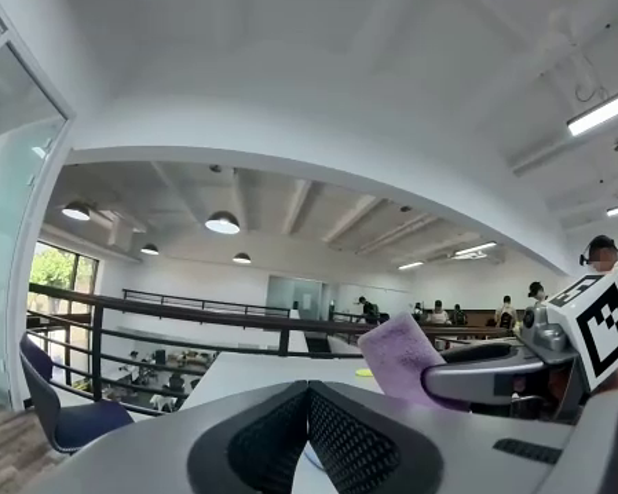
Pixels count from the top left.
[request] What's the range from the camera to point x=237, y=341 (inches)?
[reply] I'd estimate 220.9 inches.
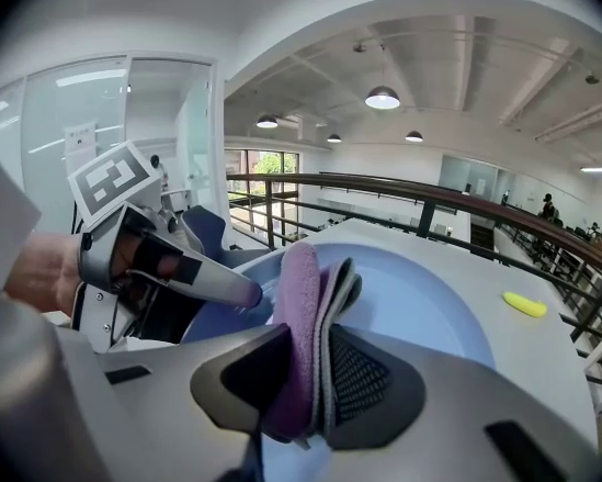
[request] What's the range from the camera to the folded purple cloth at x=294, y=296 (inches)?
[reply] I'd estimate 4.2 inches.
